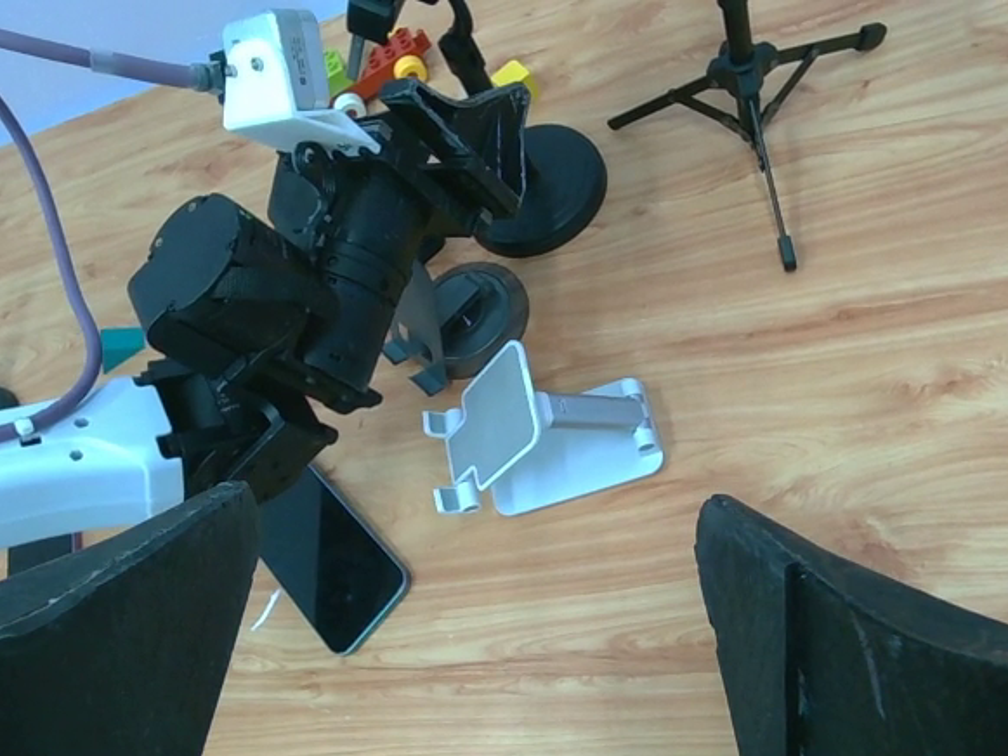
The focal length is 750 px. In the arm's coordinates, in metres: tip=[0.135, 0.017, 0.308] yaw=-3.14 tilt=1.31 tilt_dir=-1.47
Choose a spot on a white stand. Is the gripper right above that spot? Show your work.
White stand: at (523, 425)
Where the gripper would land: (685, 653)
Gap right in the picture ≈ -0.061 m
Gap up in the picture ≈ 0.107 m
Picture right, in the arm's axes = (cos(yaw), sin(yaw)) = (cos(-3.14), sin(-3.14)) = (-1.000, -0.002)
Picture up, in the arm's axes = (-sin(yaw), cos(yaw)) = (0.002, -1.000)
Move = gap right × picture right + gap up × picture up = -0.061 × (-1.000, -0.002) + 0.107 × (0.002, -1.000) = (0.061, -0.107) m
Goal = tip + move = (0.135, 0.017) + (0.061, -0.107) = (0.196, -0.090) m
Distance to move = √(0.061² + (-0.107)²) = 0.123 m
Lined up (within 0.02 m)? 0.123 ≥ 0.02, so no
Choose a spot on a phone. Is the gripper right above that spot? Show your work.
Phone: at (339, 573)
Where the gripper would land: (685, 653)
Gap right in the picture ≈ -0.222 m
Gap up in the picture ≈ 0.058 m
Picture right, in the arm's axes = (cos(yaw), sin(yaw)) = (cos(-3.14), sin(-3.14)) = (-1.000, -0.002)
Picture up, in the arm's axes = (-sin(yaw), cos(yaw)) = (0.002, -1.000)
Move = gap right × picture right + gap up × picture up = -0.222 × (-1.000, -0.002) + 0.058 × (0.002, -1.000) = (0.222, -0.058) m
Goal = tip + move = (0.135, 0.017) + (0.222, -0.058) = (0.357, -0.041) m
Distance to move = √(0.222² + (-0.058)²) = 0.229 m
Lined up (within 0.02 m)? 0.229 ≥ 0.02, so no
